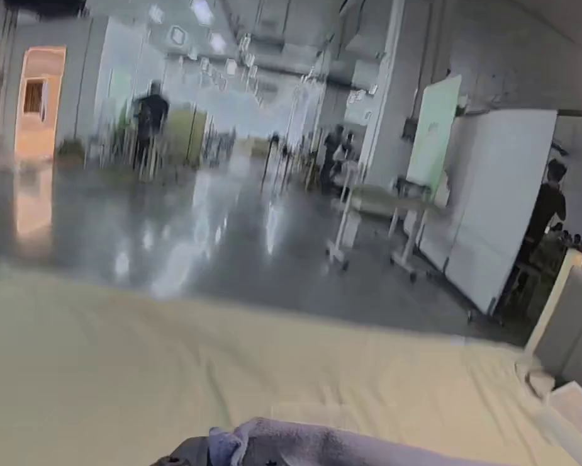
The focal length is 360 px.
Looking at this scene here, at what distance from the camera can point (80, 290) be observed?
31.03 inches

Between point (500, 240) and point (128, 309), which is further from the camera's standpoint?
point (500, 240)

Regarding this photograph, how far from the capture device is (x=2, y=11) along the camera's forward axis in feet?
15.046

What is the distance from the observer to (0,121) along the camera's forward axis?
5.441 metres

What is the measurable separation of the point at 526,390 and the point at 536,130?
2.441 metres

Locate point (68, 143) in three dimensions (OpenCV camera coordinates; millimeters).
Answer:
(-4077, -1837, 5748)

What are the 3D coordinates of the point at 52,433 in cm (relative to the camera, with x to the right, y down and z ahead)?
(-33.5, 27.8, 37.2)

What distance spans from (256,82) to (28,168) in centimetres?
448.7

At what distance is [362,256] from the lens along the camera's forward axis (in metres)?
3.612

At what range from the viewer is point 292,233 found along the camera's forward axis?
12.631 feet

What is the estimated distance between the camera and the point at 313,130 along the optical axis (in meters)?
7.185

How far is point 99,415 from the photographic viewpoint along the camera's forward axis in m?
0.438

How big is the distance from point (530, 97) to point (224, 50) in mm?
6246

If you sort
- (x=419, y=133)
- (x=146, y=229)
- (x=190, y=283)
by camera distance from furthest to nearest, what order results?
(x=419, y=133) > (x=146, y=229) > (x=190, y=283)

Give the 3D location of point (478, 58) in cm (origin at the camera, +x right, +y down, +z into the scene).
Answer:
(359.6, -336.3, 581.9)

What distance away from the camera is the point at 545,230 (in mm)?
3646

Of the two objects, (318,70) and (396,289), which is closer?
(396,289)

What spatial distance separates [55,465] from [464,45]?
24.661 ft

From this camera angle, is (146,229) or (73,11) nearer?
(146,229)

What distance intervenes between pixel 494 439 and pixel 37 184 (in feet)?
16.183

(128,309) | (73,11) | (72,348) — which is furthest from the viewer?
(73,11)

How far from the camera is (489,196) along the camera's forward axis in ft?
9.962

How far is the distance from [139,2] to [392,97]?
5.116 meters
